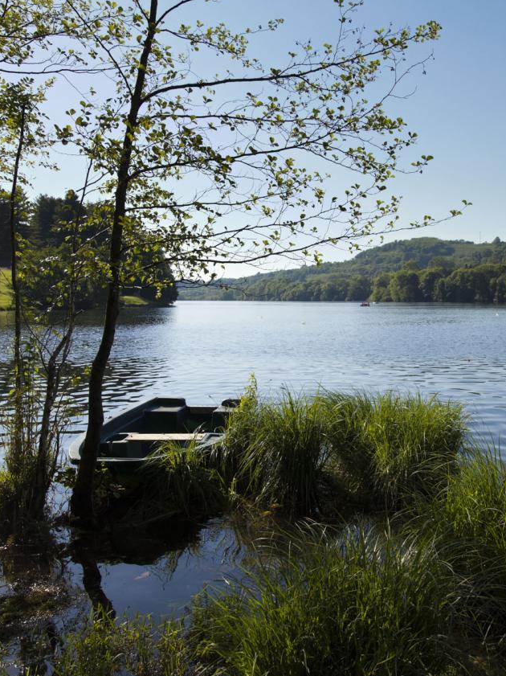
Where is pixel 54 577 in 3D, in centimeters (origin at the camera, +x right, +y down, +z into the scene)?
(-200, 240, 586)

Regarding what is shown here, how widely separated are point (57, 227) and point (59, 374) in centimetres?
164

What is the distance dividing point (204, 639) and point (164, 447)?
390cm

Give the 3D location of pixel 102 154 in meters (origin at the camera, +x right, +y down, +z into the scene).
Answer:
(-1.42, -1.72, 5.48)

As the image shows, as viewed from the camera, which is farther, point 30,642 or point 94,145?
point 94,145

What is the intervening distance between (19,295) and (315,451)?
163 inches

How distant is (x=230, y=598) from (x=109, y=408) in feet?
45.2

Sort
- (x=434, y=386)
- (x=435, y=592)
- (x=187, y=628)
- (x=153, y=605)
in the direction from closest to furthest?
(x=435, y=592) → (x=187, y=628) → (x=153, y=605) → (x=434, y=386)

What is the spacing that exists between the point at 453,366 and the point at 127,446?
73.0 ft

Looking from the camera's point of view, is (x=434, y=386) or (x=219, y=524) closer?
(x=219, y=524)

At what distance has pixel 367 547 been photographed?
4.08 meters

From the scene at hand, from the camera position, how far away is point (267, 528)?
693 cm

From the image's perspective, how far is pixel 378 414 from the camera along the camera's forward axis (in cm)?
840

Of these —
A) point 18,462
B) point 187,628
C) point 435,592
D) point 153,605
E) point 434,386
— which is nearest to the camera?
point 435,592

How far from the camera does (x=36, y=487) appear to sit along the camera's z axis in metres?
6.49

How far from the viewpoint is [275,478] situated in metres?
7.55

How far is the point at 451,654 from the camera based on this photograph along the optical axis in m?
3.50

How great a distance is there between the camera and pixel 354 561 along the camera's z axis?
3.73 meters

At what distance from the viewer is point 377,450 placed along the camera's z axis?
7.69 meters

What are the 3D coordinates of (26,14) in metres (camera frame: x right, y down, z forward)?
(-2.41, -3.44, 6.21)

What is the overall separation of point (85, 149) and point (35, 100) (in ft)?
5.55

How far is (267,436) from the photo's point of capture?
7.60 metres

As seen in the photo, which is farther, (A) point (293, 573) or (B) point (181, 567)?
(B) point (181, 567)
